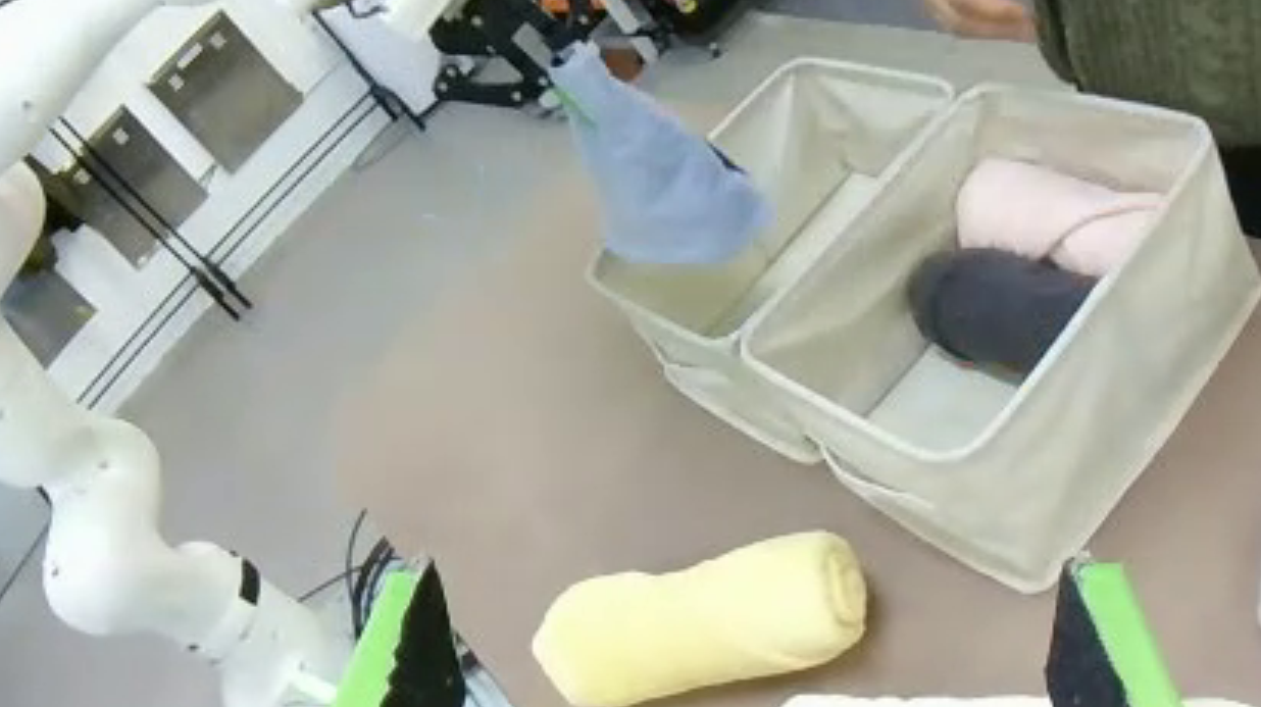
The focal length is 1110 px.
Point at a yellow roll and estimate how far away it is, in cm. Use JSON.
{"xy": [772, 607], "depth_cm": 66.8}
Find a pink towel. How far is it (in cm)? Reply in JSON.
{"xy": [1023, 209], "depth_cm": 77.5}
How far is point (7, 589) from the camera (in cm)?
368.2
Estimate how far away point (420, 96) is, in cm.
436.6
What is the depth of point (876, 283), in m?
0.80
